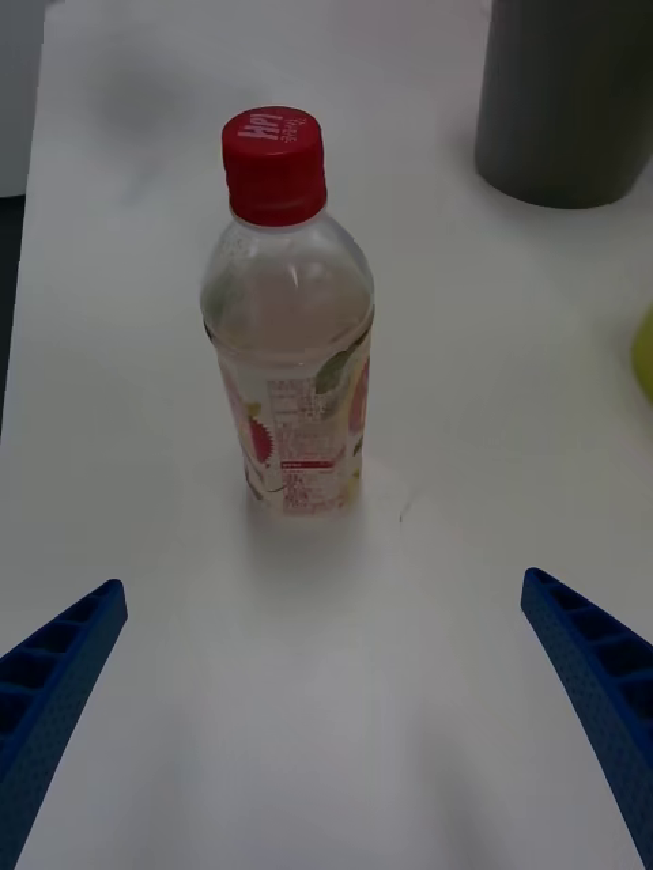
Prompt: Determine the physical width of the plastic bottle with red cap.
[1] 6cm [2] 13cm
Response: [1]

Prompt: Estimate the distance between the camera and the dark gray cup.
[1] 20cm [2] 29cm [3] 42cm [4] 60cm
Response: [3]

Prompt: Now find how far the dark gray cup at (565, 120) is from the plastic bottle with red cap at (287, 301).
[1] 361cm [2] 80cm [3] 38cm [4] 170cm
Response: [3]

